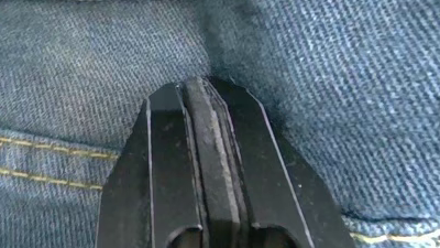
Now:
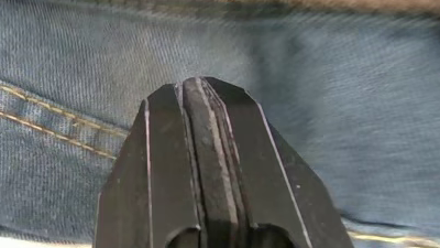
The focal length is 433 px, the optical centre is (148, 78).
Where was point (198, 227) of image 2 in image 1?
on the gripper
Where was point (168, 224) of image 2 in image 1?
on the gripper
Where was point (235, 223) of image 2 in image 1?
on the gripper
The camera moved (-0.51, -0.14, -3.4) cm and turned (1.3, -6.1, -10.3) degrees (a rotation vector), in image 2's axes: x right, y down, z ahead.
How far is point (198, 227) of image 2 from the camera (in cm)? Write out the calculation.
In image 1: it moves with the camera, so can't triangulate
Depth ≈ 5.5 cm
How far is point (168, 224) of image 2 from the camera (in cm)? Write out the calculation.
In image 1: it moves with the camera, so can't triangulate
Depth ≈ 5.5 cm
